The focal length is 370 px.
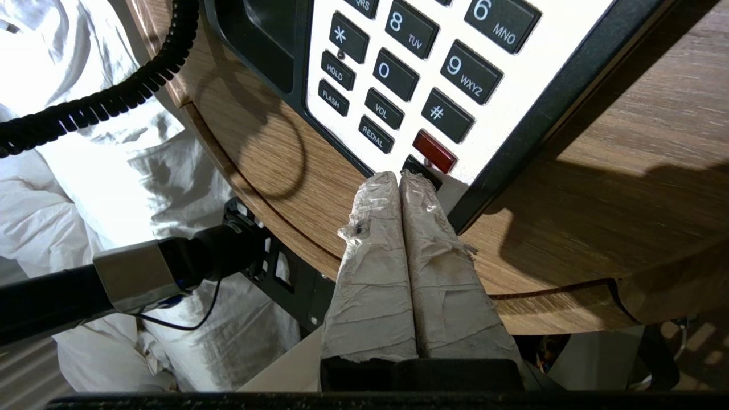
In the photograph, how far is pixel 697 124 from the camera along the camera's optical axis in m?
0.097

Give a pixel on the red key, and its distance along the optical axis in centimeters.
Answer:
(434,150), 11.0 centimeters

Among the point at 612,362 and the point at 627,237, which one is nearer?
the point at 627,237

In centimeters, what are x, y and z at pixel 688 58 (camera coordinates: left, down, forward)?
(-8.2, -3.8, 9.2)

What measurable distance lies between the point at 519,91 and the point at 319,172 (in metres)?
0.148

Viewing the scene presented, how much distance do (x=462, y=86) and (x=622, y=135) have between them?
2.23 inches

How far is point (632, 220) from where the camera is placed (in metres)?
0.118

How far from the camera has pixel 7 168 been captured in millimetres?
1026

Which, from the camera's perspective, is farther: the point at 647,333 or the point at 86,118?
the point at 647,333

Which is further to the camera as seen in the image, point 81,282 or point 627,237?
point 81,282

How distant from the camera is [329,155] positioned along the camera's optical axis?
20.3cm

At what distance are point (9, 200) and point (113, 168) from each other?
0.685 meters

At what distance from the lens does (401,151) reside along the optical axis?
122mm

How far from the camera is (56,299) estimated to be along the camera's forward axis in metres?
0.395

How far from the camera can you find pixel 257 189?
0.283 meters

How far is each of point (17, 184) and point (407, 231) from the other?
138.3cm

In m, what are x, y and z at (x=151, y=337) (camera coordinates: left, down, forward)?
(0.745, 0.451, 1.252)

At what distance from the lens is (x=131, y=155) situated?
608mm
